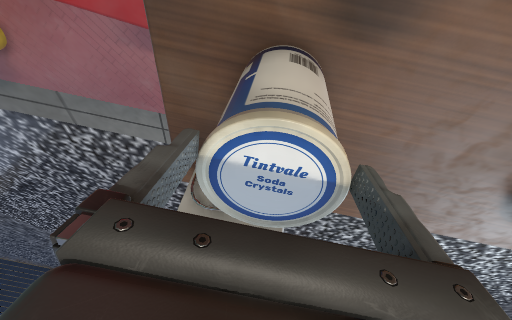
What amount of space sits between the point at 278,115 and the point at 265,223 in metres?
0.104

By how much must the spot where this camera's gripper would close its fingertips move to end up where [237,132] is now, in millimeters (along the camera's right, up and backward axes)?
(-25, 17, 17)

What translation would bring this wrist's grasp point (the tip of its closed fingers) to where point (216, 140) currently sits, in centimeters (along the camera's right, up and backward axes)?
(-3.9, 1.2, 1.3)

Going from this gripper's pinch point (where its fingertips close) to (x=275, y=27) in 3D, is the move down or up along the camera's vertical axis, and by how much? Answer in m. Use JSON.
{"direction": "up", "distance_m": 0.123}

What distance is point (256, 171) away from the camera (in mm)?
154

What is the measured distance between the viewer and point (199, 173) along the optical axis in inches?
6.32

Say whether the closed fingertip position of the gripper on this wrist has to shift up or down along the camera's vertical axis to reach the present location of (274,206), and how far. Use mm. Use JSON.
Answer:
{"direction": "down", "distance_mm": 37}

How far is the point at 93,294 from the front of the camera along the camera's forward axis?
42 mm

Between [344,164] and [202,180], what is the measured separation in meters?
0.100

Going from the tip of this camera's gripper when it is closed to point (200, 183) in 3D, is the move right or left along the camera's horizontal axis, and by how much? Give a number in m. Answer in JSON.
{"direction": "left", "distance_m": 0.056}

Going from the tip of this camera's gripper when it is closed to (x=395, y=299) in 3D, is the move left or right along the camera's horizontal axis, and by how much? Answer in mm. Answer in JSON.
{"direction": "right", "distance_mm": 20}

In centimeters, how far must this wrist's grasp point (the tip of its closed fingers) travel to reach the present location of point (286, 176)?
1.4

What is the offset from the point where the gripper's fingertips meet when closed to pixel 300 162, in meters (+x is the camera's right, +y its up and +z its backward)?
(0.015, -0.002, 0.008)

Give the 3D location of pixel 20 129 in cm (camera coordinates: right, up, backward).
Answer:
(-168.9, 21.9, -158.8)

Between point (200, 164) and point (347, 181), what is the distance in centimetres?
10.1

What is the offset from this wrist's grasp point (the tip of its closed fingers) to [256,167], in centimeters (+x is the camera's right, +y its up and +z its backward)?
(-1.4, -0.5, 0.0)

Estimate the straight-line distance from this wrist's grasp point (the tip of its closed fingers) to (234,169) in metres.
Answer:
0.030

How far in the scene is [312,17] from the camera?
19.7cm

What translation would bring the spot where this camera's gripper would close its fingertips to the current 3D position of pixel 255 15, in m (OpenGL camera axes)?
(-0.015, 0.131, -0.050)

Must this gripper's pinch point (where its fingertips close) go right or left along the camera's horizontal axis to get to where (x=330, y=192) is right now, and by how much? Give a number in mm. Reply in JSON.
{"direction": "right", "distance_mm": 39}
